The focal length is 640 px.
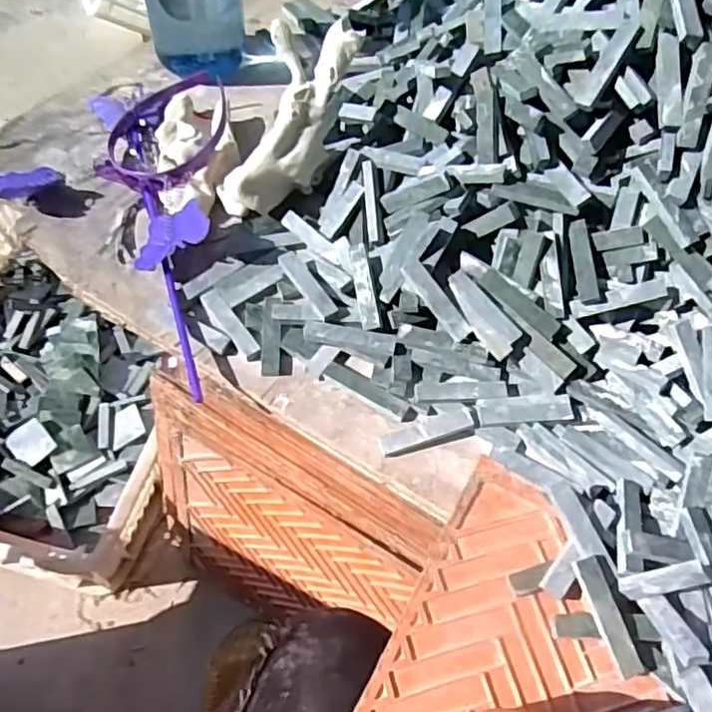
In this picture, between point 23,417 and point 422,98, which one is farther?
point 23,417

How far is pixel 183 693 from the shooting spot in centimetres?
77.4

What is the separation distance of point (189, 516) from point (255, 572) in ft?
0.325

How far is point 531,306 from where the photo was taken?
0.434m

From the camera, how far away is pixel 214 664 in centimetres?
77.4

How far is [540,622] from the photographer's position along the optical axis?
37.0 centimetres

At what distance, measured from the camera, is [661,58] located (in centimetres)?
40.1

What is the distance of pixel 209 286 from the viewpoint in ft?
1.539

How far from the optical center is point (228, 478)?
62.5cm

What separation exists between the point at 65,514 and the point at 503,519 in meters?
0.615

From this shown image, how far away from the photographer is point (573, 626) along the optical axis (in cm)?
35.5

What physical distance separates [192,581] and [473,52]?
0.684 meters

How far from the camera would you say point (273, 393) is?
0.441m

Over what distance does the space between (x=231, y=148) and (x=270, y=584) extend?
0.478 m

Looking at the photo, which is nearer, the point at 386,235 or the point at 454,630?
the point at 454,630

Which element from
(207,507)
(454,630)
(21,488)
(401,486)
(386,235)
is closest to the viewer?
(454,630)

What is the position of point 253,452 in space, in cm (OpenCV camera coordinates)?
(-9.5, 8.9, 60.0)

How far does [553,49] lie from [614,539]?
31.9 cm

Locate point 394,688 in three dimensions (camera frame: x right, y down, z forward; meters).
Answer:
(0.021, 0.179, 0.349)

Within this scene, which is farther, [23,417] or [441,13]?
[23,417]

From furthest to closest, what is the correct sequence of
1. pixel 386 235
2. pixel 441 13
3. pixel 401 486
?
pixel 441 13 > pixel 386 235 > pixel 401 486

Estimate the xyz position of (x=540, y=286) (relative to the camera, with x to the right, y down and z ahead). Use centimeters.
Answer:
(12.9, -4.8, 44.2)

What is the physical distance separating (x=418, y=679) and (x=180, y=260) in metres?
0.326
